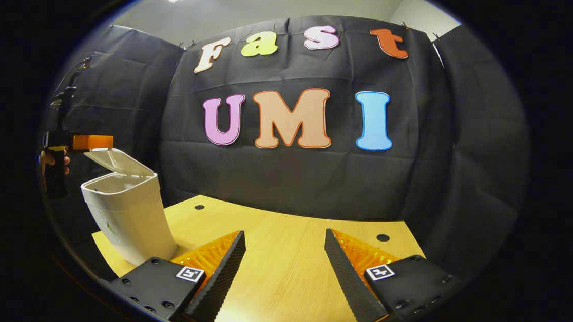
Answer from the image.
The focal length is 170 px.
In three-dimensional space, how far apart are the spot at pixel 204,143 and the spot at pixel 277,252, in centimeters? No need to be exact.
about 78 cm
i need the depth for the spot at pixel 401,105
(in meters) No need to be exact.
about 0.60 m
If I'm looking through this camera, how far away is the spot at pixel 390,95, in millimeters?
about 616 mm
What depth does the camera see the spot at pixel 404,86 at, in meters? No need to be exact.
about 0.59 m
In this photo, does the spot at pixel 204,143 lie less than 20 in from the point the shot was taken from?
nope
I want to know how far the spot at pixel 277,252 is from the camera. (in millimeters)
about 438 mm
